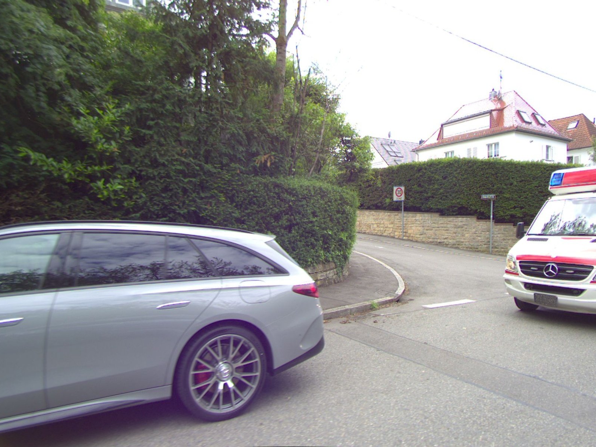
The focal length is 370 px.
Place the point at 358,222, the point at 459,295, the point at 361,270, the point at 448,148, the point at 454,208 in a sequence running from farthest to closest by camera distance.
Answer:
the point at 448,148 → the point at 358,222 → the point at 454,208 → the point at 361,270 → the point at 459,295

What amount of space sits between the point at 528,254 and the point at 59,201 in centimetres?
777

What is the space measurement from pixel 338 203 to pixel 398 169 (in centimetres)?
1435

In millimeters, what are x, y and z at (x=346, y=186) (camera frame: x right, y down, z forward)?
(1335, -987, 10136)

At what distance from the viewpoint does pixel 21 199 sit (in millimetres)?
5383

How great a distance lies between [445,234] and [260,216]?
1583cm

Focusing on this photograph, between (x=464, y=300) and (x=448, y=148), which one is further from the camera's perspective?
(x=448, y=148)

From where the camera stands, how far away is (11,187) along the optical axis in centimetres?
554

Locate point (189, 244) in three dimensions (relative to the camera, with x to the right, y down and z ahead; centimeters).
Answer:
(-87, 16, 292)

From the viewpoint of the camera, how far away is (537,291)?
6183mm

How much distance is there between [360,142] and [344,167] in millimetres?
764

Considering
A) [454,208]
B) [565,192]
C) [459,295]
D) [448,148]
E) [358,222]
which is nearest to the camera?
[565,192]

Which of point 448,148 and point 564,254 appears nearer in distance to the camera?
point 564,254

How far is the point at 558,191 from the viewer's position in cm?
801

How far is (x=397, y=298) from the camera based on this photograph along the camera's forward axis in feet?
28.1

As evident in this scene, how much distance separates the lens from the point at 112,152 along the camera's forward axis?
5630mm

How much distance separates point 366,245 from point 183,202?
41.7ft

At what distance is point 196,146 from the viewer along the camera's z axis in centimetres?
627

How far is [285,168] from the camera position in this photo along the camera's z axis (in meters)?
7.93

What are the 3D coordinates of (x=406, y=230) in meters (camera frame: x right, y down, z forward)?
(6.54, 0.37, 22.11)

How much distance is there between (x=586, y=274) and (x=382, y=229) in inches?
715

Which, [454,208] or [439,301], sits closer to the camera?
[439,301]

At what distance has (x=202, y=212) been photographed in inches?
248
